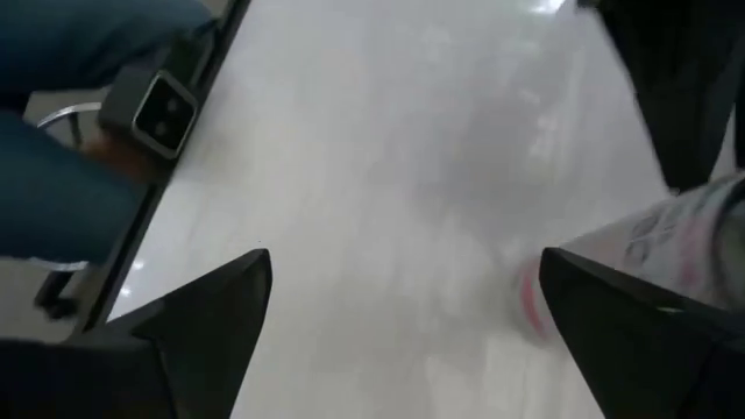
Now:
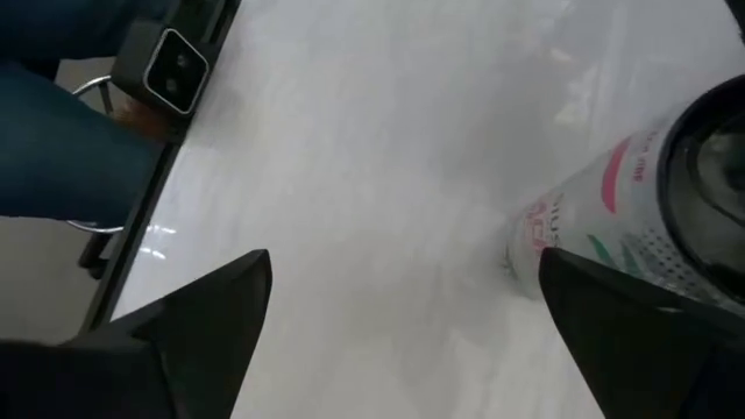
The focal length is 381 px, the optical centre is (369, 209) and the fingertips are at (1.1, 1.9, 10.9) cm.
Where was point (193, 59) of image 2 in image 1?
[182, 105]
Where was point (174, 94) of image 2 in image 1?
[162, 137]
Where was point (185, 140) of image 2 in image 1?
[171, 181]
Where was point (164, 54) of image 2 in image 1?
[154, 99]
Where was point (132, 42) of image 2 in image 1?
[121, 86]
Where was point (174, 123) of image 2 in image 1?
[159, 166]
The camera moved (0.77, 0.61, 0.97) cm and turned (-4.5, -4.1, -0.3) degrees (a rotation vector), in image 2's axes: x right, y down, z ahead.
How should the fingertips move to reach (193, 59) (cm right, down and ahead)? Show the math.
Match in image 1: (182, 105)
Lens distortion: small
Without the rotation = (182, 105) rotated by (4.5, 4.1, 0.3) degrees = (211, 75)
Disparity in x = 211 − 193 = 18 px
Pixels from centre = 211 − 369 = -158 px
Depth = (focal length × move right − pixels from centre × move ahead) ÷ disparity = (381 × 0.77 − (-158) × 0.97) ÷ 18 = (293.37 − (-153.26)) ÷ 18 = 446.63 ÷ 18 = 24.8 cm
Right of the camera = (x − centre x) × depth ÷ focal length = (193 − 369) × 24.8 ÷ 381 = -11.5 cm
Down from the camera = (y − centre y) × depth ÷ focal length = (59 − 209) × 24.8 ÷ 381 = -9.8 cm
Offset = (right, down, depth) − fingertips = (-11.5, -9.8, 24.8) − (1.1, 1.9, 10.9) = (-12.6, -11.7, 13.9) cm
Would the fingertips close on that exact spot? no
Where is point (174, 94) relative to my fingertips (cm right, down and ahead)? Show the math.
Match in image 1: (162, 137)
Lens distortion: small
Without the rotation = (162, 137) rotated by (4.5, 4.1, 0.3) degrees = (193, 108)
Disparity in x = 193 − 174 = 19 px
Pixels from centre = 193 − 369 = -176 px
Depth = (focal length × move right − pixels from centre × move ahead) ÷ disparity = (381 × 0.77 − (-176) × 0.97) ÷ 19 = (293.37 − (-170.72)) ÷ 19 = 464.09 ÷ 19 = 24.4 cm
Right of the camera = (x − centre x) × depth ÷ focal length = (174 − 369) × 24.4 ÷ 381 = -12.5 cm
Down from the camera = (y − centre y) × depth ÷ focal length = (94 − 209) × 24.4 ÷ 381 = -7.4 cm
Offset = (right, down, depth) − fingertips = (-12.5, -7.4, 24.4) − (1.1, 1.9, 10.9) = (-13.6, -9.3, 13.5) cm
Would the fingertips close on that exact spot? no
